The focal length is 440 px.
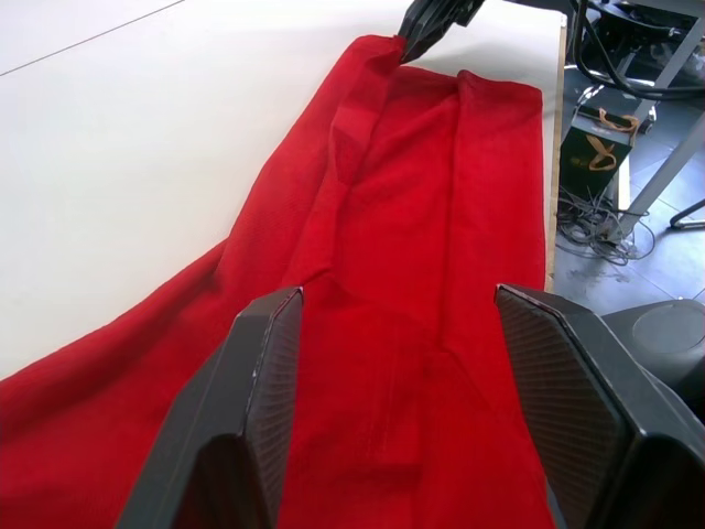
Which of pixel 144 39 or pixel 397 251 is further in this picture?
pixel 144 39

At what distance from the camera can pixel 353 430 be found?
145mm

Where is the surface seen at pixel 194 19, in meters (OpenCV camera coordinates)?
(-0.142, -0.219, 0.385)

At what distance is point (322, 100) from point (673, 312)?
0.354 m

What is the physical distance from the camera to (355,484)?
0.135m

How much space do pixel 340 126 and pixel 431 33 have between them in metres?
0.113

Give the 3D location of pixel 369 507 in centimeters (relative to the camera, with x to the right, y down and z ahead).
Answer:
(0.5, 7.5, 13.3)

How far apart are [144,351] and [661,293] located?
1305 mm

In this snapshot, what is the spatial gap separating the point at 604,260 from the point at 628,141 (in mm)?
318

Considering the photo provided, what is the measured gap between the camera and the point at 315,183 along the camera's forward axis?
8.76 inches

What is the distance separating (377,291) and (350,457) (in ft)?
0.238

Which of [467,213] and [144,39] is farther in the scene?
[144,39]

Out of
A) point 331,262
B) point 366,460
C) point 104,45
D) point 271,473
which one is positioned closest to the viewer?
point 271,473

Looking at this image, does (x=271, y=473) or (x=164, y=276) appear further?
(x=164, y=276)

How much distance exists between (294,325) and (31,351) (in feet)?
0.427

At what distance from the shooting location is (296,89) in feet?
1.028

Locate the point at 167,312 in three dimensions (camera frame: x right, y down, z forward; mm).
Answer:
(-71, 19, 167)

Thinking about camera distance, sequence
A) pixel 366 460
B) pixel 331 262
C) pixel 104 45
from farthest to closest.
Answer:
pixel 104 45 > pixel 331 262 > pixel 366 460

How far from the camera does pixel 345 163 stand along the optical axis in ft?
0.774

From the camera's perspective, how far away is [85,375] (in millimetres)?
148

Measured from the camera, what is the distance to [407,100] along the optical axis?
295 millimetres

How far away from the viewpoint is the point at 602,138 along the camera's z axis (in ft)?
3.661

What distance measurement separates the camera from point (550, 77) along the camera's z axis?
354mm
